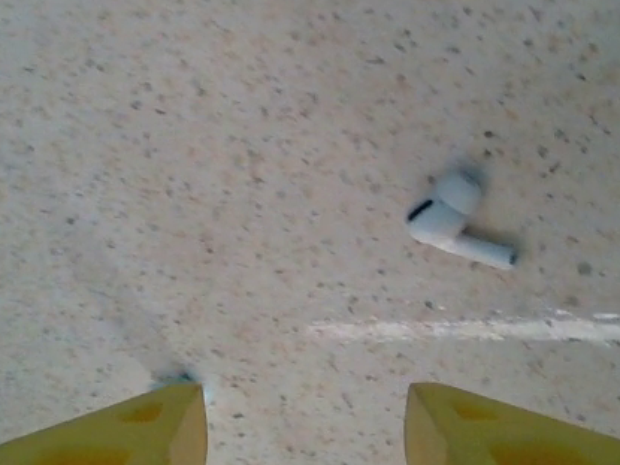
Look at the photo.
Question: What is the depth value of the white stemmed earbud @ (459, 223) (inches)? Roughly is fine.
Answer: 6 in.

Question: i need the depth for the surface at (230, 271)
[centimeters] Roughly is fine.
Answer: 22 cm.

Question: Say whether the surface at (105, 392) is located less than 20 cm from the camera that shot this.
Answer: No.

